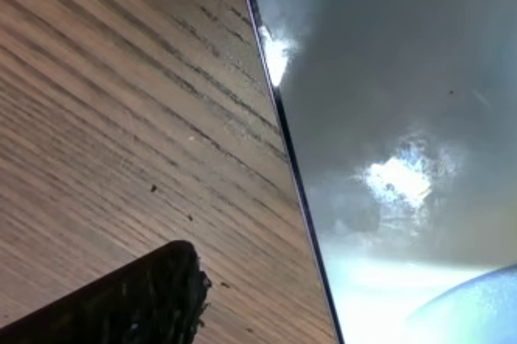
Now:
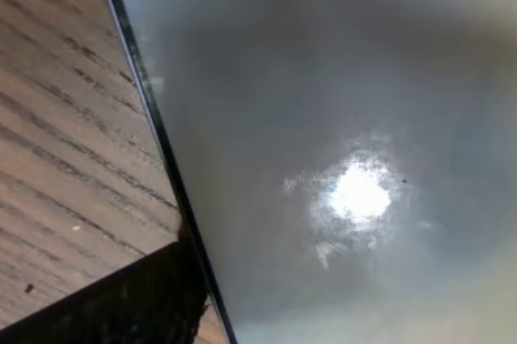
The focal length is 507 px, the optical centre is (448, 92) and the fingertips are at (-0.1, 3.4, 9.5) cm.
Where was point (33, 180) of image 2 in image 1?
[162, 97]
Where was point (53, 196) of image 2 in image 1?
[176, 110]
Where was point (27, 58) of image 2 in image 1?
out of view
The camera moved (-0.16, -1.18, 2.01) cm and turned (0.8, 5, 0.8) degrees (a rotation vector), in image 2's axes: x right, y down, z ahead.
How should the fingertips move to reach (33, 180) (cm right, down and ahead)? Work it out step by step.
Match in image 1: (162, 97)
Lens distortion: small
Corrected for the turn = (162, 97) rotated by (-0.8, -5, -0.8) degrees = (101, 109)
Shift in y = 109 - 180 = -71 px
Pixels from centre = 109 - 92 = 17 px
Depth = (focal length × move down - pixels from centre × move ahead) / shift = (507 × (-1.18) - 17 × 2.01) / (-71) = (-598.26 - 34.17) / (-71) = -632.43 / (-71) = 8.9 cm
Right of the camera = (x - centre x) × depth / focal length = (33 - 448) × 8.9 / 507 = -7.3 cm
Down from the camera = (y - centre y) × depth / focal length = (180 - 92) × 8.9 / 507 = 1.5 cm
From the fingertips = (right, down, depth) - fingertips = (-7.3, 1.5, 8.9) - (-0.1, 3.4, 9.5) = (-7.2, -1.9, -0.6) cm
Is that point where the fingertips would close? no
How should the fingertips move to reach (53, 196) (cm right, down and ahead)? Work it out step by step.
Match in image 1: (176, 110)
Lens distortion: small
Corrected for the turn = (176, 110) rotated by (-0.8, -5, -0.8) degrees = (116, 123)
Shift in y = 123 - 196 = -73 px
Pixels from centre = 123 - 92 = 31 px
Depth = (focal length × move down - pixels from centre × move ahead) / shift = (507 × (-1.18) - 31 × 2.01) / (-73) = (-598.26 - 62.31) / (-73) = -660.57 / (-73) = 9.0 cm
Right of the camera ≈ -7.2 cm
Down from the camera ≈ 1.9 cm
From the fingertips = (right, down, depth) - fingertips = (-7.2, 1.9, 9.0) - (-0.1, 3.4, 9.5) = (-7.1, -1.5, -0.5) cm
Is that point where the fingertips would close? no
